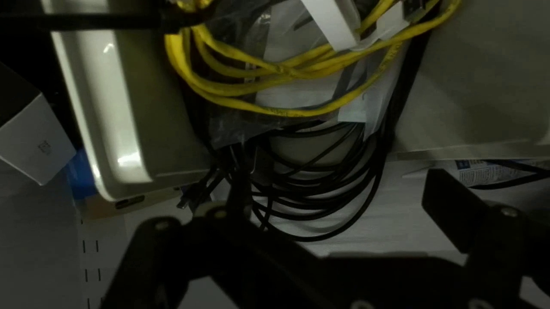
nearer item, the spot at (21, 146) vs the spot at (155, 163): the spot at (155, 163)
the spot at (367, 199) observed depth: 381 millimeters
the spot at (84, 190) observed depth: 367 millimeters
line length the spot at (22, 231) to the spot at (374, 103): 426 millimeters
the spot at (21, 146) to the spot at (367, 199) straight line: 341 millimeters
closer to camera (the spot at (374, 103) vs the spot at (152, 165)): the spot at (152, 165)
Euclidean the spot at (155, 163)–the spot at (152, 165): 4 millimeters
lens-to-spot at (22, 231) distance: 373 millimeters
